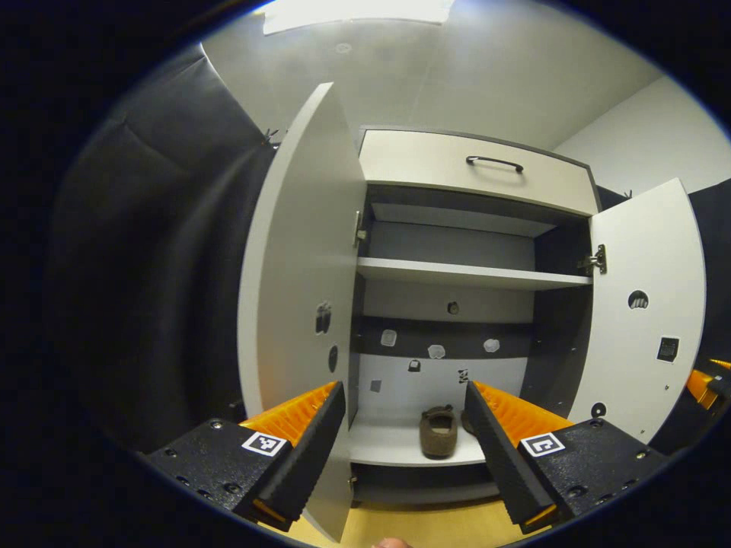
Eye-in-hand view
checking depth order, pixel (320, 219) or pixel (370, 136) nearer the camera?
Options: pixel (320, 219) | pixel (370, 136)
pixel (320, 219)
Looking at this photo, what's the depth of pixel (467, 449)?
Options: 28.0 centimetres | 40.2 centimetres
40.2 centimetres
Could you figure out which of pixel (210, 295) and pixel (314, 246) is farther away?
Options: pixel (210, 295) | pixel (314, 246)
pixel (210, 295)
Along the viewing direction, how far away is pixel (517, 266)?
Options: 99.8 centimetres | 35.7 centimetres | 59.7 centimetres
59.7 centimetres
Are the camera and pixel (301, 280) separated by more than 10 centimetres?
Options: Yes | No
Yes
how far is it pixel (467, 449) to pixel (517, 266)
Options: 426.9 centimetres | 58.4 centimetres | 220.0 centimetres | 113.4 centimetres
58.4 centimetres
